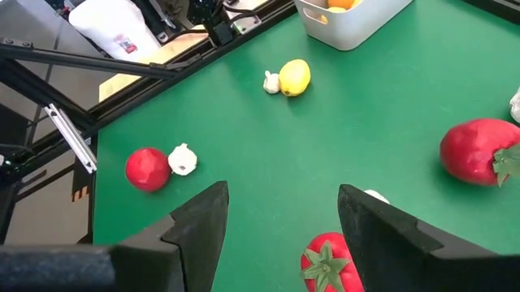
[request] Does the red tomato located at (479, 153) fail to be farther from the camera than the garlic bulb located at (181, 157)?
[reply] Yes
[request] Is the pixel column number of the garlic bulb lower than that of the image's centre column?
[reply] Yes
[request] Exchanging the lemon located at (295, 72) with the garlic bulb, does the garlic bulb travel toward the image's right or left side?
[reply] Right
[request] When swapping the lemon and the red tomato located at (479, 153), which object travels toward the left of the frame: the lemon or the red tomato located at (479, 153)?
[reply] The red tomato
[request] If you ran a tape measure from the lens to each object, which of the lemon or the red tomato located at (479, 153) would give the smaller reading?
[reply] The red tomato
